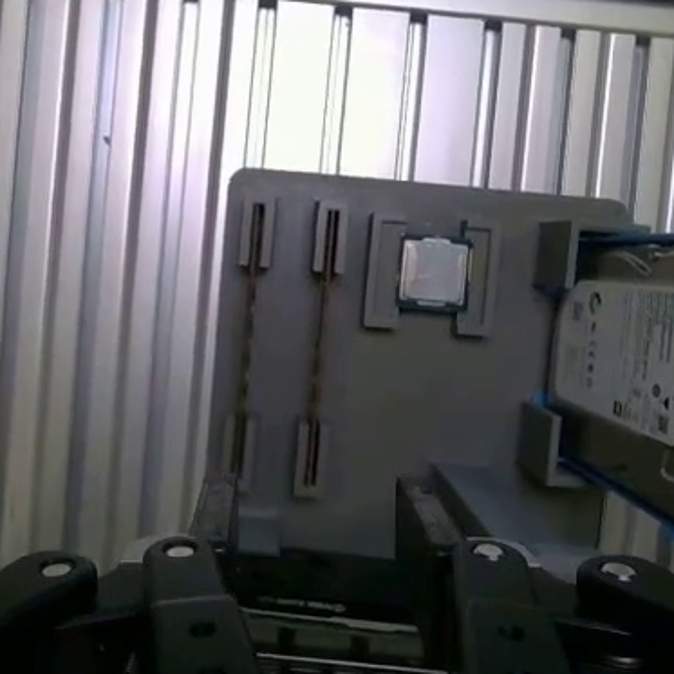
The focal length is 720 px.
Question: Which way would a fan aimed from the square silver processor chip at 436,262 at the hard drive push the air, right or left as seen by the camera?
Answer: Right.

Question: If a vertical crop line were drawn between the square silver processor chip at 436,262 and the hard drive, which side, right or left, should you keep to retain the square silver processor chip at 436,262?
Answer: Left.

Question: Ranking the objects by how close they appear to the image's bottom edge, closest first, does the square silver processor chip at 436,262 rank above the hard drive?
Answer: No.

